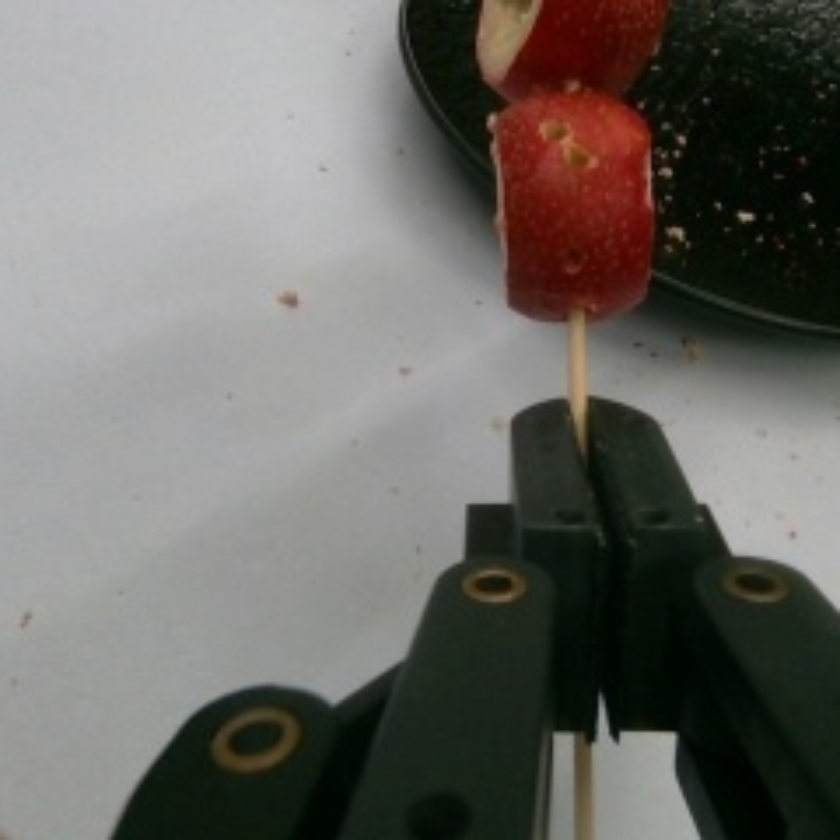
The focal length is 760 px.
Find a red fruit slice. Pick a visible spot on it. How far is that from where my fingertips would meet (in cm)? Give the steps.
Where the fingertips would meet: at (562, 470), depth ≈ 11.4 cm
Red fruit slice: at (572, 138), depth ≈ 9.1 cm
Forward = object depth - fingertip depth = 9.1 - 11.4 = -2.3 cm
Right of the fingertips ≈ -0.1 cm
Down from the fingertips ≈ -4.1 cm
Total distance = √(forward² + right² + down²) = √((-2.3)² + (-0.1)² + (-4.1)²) = 4.7 cm
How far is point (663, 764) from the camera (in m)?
0.126
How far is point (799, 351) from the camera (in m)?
0.196
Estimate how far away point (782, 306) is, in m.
0.175
